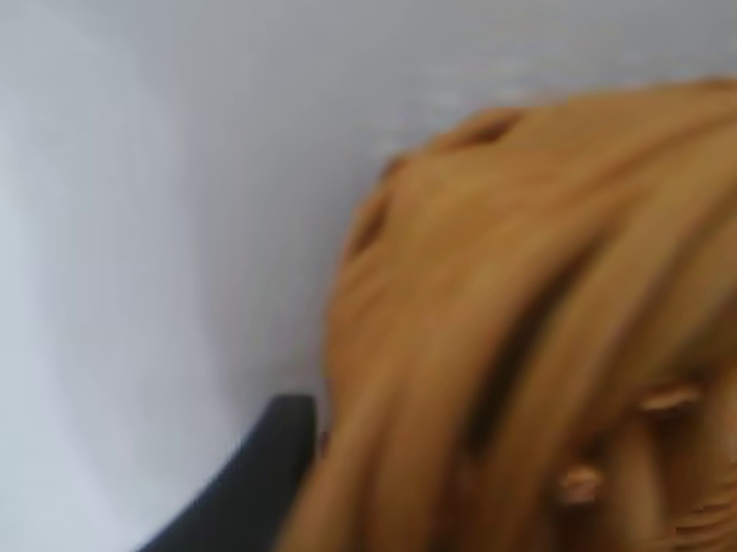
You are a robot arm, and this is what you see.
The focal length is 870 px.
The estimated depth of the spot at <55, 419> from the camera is 6 in.
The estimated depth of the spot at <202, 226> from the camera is 6 in.
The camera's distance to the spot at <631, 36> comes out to 6 in.
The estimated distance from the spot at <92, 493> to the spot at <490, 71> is 4 in.
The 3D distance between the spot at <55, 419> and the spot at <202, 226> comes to 2 in.
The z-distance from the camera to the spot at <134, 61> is 5 in.
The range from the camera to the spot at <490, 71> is 6 in.
